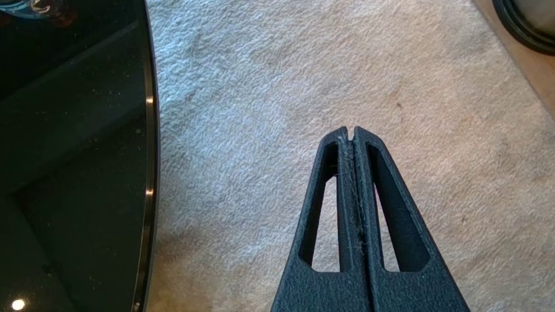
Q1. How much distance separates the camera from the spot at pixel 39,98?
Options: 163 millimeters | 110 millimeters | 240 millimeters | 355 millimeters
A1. 240 millimeters

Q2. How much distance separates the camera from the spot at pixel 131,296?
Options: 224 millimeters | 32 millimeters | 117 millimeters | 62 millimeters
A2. 224 millimeters

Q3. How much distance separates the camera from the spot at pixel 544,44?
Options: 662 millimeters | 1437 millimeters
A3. 662 millimeters

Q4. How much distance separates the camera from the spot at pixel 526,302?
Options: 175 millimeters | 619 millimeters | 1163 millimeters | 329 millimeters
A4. 619 millimeters

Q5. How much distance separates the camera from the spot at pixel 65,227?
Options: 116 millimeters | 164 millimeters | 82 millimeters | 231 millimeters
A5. 231 millimeters

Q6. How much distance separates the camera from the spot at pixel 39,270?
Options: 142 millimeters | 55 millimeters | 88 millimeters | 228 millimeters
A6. 228 millimeters

